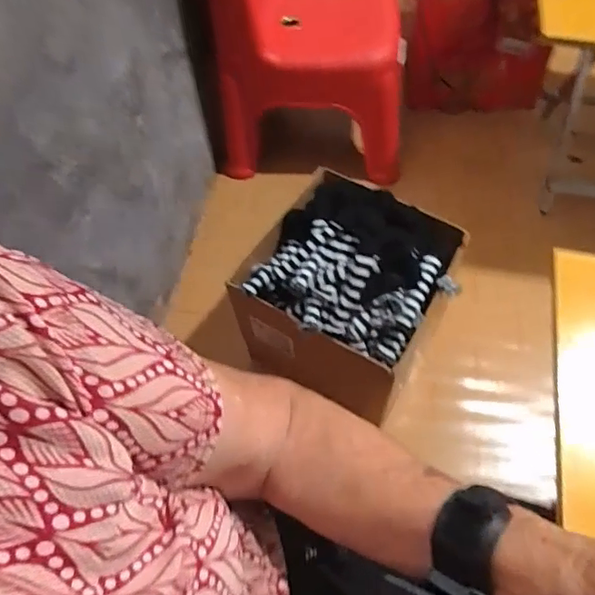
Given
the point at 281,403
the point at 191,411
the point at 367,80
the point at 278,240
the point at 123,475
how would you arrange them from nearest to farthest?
the point at 123,475
the point at 191,411
the point at 281,403
the point at 278,240
the point at 367,80

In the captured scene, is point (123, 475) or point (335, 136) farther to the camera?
point (335, 136)

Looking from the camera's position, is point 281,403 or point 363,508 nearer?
point 363,508

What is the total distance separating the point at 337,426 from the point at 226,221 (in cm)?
97.1

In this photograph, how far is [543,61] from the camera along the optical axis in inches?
44.18

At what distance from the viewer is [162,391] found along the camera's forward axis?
275mm

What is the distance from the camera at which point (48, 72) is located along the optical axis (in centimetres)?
62.1

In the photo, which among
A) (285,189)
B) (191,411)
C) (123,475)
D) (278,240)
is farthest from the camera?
(285,189)

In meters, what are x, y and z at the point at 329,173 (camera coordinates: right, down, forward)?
(0.059, -0.216, 0.860)

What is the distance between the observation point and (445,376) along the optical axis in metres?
0.95

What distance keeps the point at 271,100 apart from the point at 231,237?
0.36 meters

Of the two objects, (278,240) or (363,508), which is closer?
(363,508)

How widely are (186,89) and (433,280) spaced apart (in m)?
0.66

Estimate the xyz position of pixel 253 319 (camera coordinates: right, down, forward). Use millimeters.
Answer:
(-61, 29, 820)

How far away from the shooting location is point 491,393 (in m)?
0.91

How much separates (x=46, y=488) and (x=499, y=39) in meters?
1.24

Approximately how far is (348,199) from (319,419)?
46.7 cm

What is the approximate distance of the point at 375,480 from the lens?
0.32m

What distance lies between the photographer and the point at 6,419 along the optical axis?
21.3 centimetres

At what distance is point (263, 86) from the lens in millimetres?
1026

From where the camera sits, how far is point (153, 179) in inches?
36.85

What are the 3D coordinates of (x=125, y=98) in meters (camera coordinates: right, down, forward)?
(-0.254, -0.305, 0.781)

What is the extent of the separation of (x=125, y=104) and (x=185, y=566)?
27.24 inches
